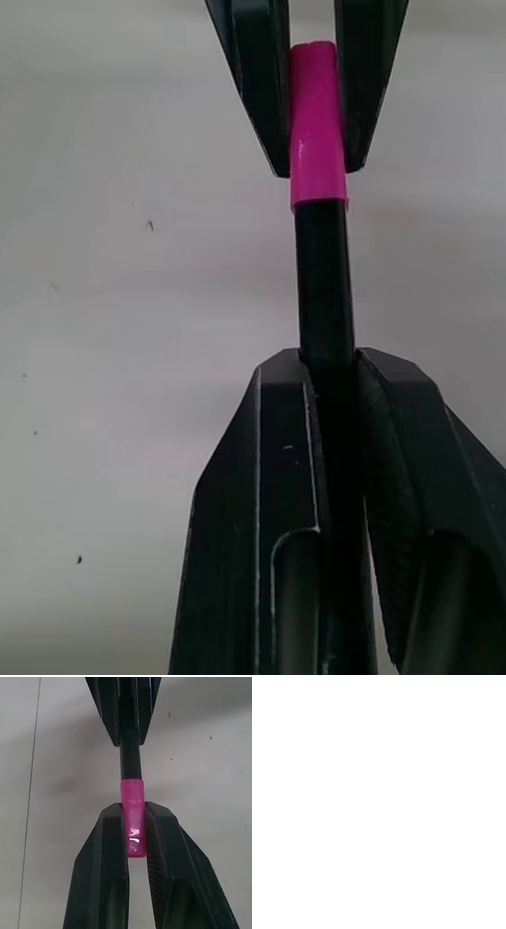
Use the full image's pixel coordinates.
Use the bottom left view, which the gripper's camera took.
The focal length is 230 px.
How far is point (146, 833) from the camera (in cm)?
8.8
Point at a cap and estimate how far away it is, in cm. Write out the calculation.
Location: (134, 815)
Opposite edges: (131, 779), (134, 857)
Size in the image = sqrt((134 - 131)^2 + (857 - 779)^2) = 78 px
Actual size: about 3.3 cm
Depth = focal length * actual size / size in the image = 230 * 3.3 / 78 = 9.7 cm
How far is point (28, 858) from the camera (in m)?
0.23
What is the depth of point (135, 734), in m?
0.11
